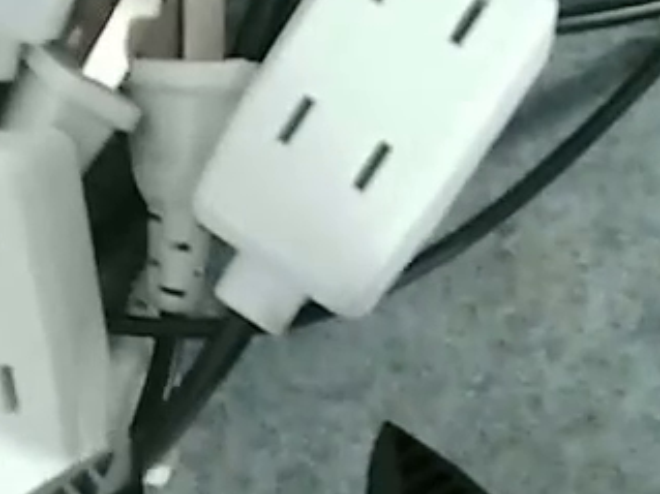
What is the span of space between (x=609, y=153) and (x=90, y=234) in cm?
8.2

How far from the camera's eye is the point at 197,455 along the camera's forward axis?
0.528 feet

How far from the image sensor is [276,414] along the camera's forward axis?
0.159 m

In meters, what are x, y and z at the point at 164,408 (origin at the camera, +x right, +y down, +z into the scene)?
(-0.027, 0.026, 0.150)

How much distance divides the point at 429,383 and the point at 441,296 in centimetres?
1.6

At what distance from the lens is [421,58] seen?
0.388ft

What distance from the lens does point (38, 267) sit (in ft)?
0.424

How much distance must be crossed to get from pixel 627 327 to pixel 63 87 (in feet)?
0.315

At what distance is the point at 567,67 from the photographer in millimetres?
142

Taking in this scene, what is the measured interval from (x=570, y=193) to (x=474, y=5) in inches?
1.63

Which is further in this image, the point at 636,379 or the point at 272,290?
the point at 636,379

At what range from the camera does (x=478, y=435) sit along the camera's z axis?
0.161 metres

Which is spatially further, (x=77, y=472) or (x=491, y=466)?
(x=491, y=466)

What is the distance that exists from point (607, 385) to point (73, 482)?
90mm

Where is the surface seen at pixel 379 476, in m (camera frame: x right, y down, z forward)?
(0.007, 0.031, 0.124)

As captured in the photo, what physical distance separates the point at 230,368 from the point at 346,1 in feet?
0.189

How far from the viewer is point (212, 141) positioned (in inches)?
5.56

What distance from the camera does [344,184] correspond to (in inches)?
4.78

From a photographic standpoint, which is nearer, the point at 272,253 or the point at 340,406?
the point at 272,253

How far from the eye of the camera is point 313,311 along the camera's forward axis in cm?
15.2

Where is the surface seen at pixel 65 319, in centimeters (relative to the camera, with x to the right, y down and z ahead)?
(-3.9, 1.1, 13.5)
